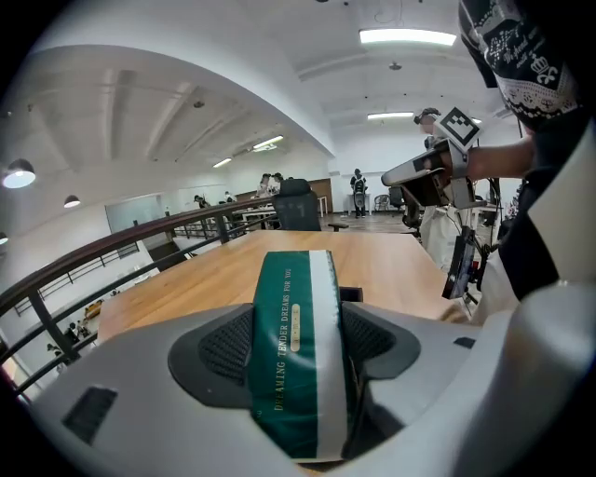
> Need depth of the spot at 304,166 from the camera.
5.28m.
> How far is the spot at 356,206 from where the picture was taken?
4.49m.
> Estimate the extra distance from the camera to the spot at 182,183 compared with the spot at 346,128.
0.72m.
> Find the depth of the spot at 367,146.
4.19m.
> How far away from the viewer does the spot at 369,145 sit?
4.16m.
